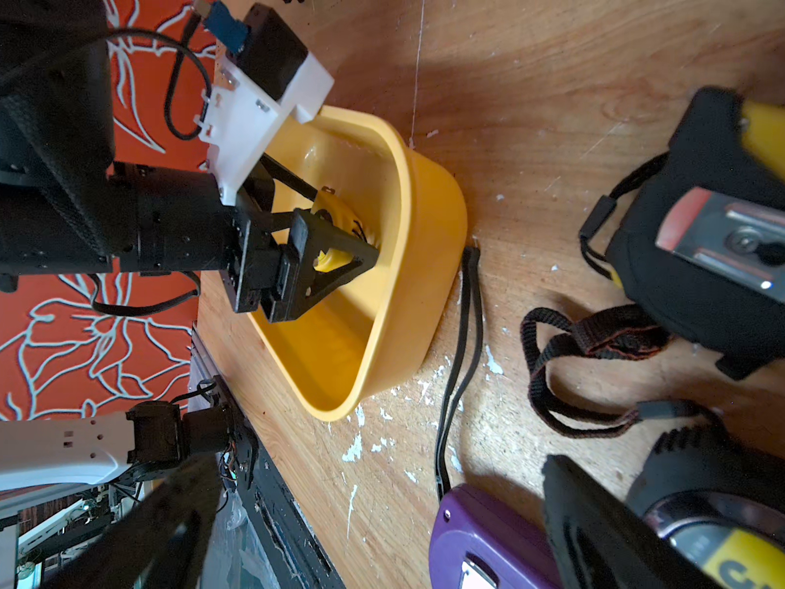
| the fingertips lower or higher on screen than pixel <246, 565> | higher |
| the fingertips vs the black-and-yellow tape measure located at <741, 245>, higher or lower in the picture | lower |
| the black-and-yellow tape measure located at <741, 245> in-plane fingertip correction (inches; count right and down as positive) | 4, -2 |
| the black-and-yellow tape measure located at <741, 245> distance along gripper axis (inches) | 1 |
